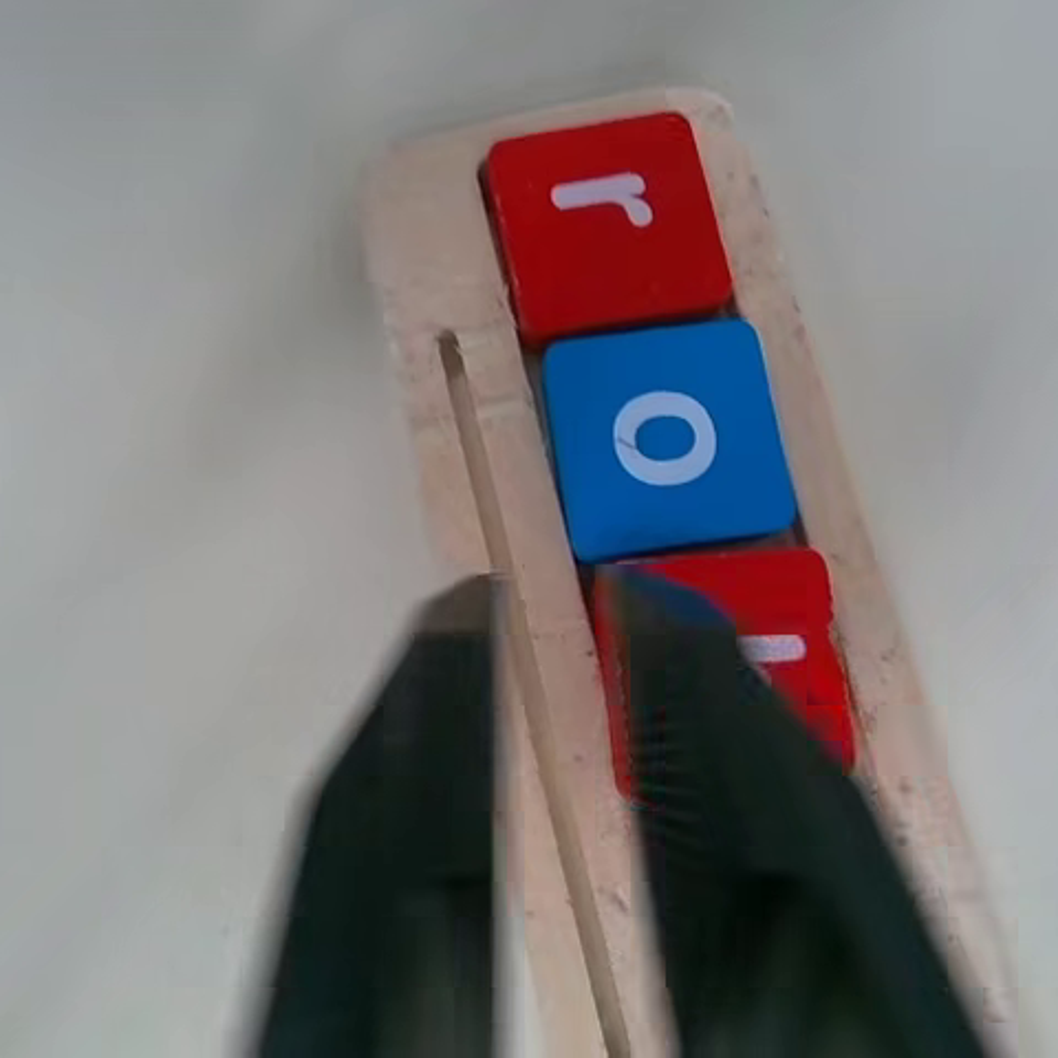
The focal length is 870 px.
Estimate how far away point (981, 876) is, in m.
0.117
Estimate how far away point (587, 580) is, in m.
0.118
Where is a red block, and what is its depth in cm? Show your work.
Location: (605, 219)
Edge pixels: (503, 247), (711, 206)
Apparent size = √((711 - 503)² + (247 - 206)²) = 212 px
True size ≈ 3.1 cm
Distance from the camera = focal length · true size / apparent size = 870 · 3.1 / 212 = 12.7 cm
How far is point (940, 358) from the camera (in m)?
0.144
